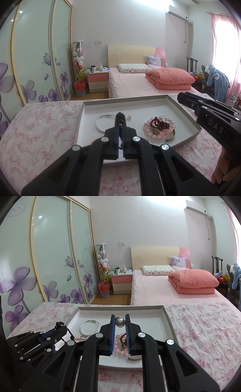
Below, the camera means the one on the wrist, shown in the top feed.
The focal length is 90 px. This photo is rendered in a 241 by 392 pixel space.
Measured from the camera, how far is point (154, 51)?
6.570 feet

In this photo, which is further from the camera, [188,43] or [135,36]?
[188,43]

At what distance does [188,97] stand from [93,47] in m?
2.189

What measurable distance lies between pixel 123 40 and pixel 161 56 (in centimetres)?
105.4

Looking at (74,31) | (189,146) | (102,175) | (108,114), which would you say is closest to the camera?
(102,175)

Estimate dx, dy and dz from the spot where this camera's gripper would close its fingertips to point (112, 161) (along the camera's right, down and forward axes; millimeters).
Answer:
(-16, 96, 30)

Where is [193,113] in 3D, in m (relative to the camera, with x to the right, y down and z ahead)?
(0.292, 0.061, 0.281)

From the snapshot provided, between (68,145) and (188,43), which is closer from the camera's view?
(68,145)

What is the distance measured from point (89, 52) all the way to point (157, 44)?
1706 mm

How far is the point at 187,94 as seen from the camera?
114 mm

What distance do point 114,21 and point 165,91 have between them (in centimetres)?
187.9

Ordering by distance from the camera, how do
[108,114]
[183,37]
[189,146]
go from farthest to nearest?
[183,37]
[108,114]
[189,146]

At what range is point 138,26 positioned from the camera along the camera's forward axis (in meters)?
1.706

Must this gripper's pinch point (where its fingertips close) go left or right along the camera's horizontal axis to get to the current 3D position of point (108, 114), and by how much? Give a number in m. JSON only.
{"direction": "left", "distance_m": 0.034}

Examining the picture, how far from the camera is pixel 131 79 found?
1.454 metres

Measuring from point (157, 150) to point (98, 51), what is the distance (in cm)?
220.8

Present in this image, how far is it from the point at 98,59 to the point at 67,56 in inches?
29.02

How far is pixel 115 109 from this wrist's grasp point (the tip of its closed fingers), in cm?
18.0

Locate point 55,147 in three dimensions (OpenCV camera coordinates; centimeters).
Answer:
(-16.5, 12.6, 16.9)

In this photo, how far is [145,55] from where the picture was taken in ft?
6.627

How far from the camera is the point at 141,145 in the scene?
0.225 ft

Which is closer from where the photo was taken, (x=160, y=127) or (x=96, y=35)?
(x=160, y=127)

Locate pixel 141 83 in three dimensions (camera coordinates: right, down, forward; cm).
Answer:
(31.0, -21.7, 132.7)

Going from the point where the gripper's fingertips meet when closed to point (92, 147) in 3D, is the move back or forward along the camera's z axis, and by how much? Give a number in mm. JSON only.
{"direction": "back", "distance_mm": 65}

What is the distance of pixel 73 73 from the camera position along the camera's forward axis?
1.973 metres

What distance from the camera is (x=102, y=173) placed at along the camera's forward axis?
0.438ft

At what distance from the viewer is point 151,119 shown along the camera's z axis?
245 mm
